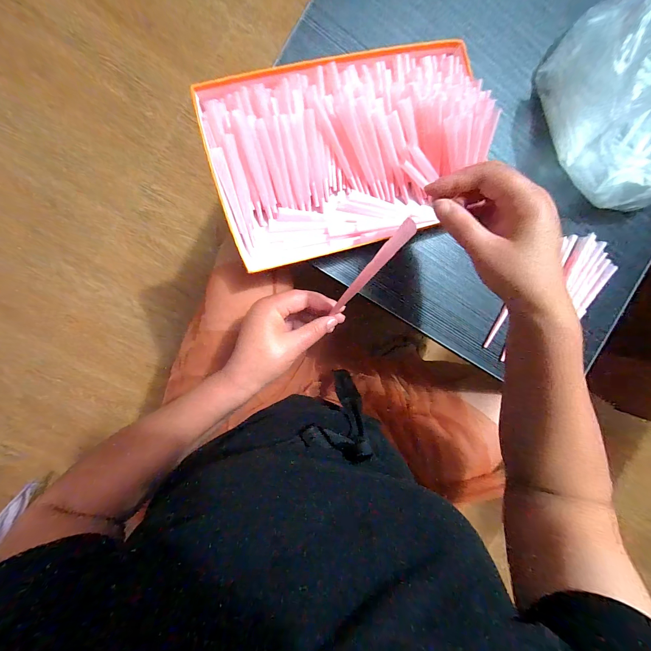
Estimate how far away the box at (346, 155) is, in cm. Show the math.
Opposite edges: (214, 183), (500, 112)
Actual size ≈ 32.7 cm
Size in the image = sqrt((500 - 214)^2 + (183 - 112)^2) = 295 px
Focal length ≈ 290 px
Depth = focal length * actual size / size in the image = 290 * 32.7 / 295 = 32.1 cm
